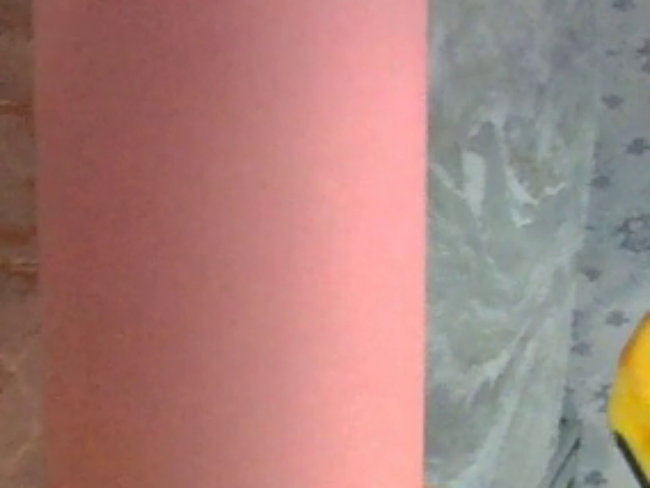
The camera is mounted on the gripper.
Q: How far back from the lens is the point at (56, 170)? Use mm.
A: ~58 millimeters
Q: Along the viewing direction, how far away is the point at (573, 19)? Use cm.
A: ~43.6 centimeters
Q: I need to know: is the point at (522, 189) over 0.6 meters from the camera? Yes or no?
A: no
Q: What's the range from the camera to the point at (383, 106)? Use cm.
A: ~6.1 centimeters
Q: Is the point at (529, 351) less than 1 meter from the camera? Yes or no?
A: yes
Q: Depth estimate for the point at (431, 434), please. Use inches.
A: ~13.1 inches
